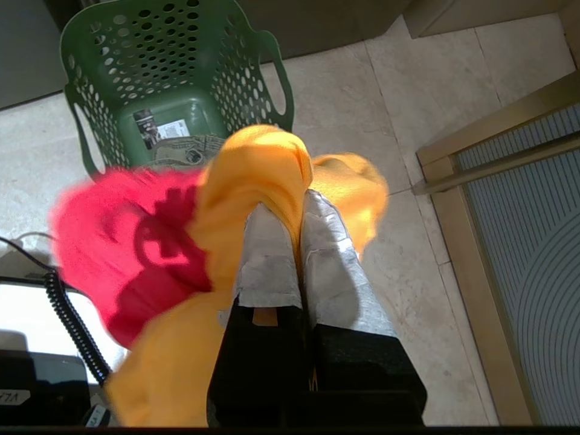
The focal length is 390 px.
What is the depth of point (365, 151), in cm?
95.3
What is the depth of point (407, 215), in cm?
95.4
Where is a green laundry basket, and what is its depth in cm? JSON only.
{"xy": [162, 55], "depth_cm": 72.4}
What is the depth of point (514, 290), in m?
0.802
